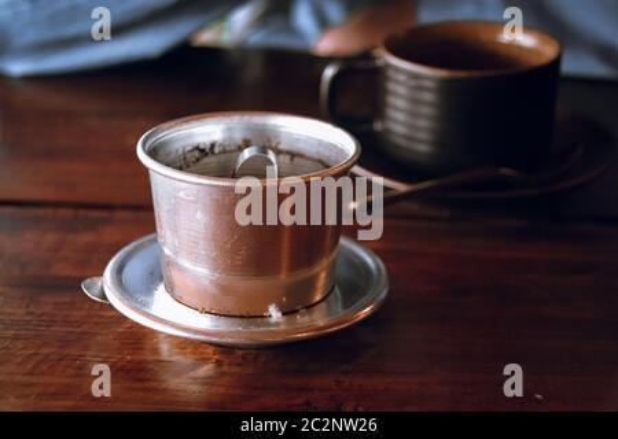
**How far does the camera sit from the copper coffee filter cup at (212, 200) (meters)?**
0.408 m

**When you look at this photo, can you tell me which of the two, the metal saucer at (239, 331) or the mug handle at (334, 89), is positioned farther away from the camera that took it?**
The mug handle

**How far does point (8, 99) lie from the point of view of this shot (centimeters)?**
68.5 cm

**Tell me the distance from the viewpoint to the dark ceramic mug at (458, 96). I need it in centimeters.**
52.4 cm

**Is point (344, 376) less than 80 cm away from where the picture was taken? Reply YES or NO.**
YES

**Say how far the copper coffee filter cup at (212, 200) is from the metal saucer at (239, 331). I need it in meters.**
0.042 m

